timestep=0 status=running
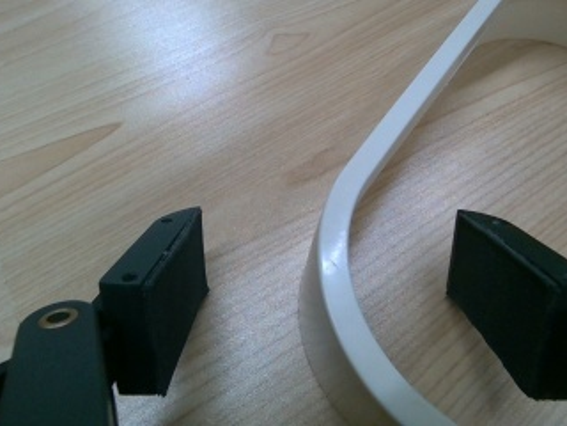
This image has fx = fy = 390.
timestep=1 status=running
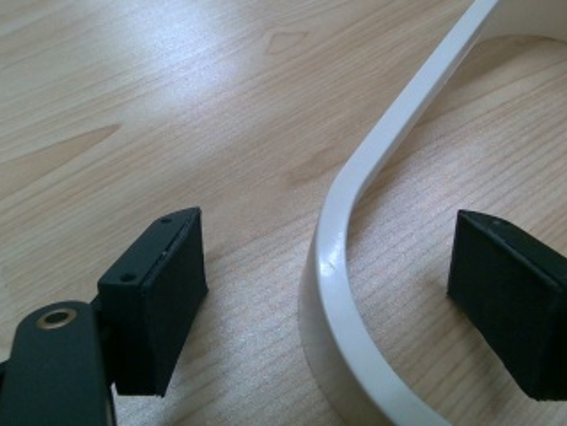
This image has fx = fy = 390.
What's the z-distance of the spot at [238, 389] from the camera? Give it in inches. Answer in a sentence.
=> The distance from the camera to the spot at [238, 389] is 3.7in.
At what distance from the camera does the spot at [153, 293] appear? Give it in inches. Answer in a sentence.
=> Relative to the camera, the spot at [153, 293] sits at a depth of 2.6in.
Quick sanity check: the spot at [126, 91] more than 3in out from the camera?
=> Yes
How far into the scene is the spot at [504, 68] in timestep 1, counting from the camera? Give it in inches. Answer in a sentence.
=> The camera is separated from the spot at [504, 68] in timestep 1 by 5.9in.
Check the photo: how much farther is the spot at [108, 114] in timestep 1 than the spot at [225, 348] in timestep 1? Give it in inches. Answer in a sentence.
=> From the camera, the spot at [108, 114] in timestep 1 is more distant than the spot at [225, 348] in timestep 1 by 1.6in.
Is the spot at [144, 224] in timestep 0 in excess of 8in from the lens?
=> No
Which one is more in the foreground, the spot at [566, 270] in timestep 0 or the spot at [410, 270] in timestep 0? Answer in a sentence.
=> Of the spot at [566, 270] in timestep 0 and the spot at [410, 270] in timestep 0, the shallower in depth is the spot at [566, 270] in timestep 0.
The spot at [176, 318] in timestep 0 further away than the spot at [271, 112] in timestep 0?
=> No
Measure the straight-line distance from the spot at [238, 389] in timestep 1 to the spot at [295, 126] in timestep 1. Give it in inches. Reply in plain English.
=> Straight-line distance, the spot at [238, 389] in timestep 1 to the spot at [295, 126] in timestep 1: 3.4in.
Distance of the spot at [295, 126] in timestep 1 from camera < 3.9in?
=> No
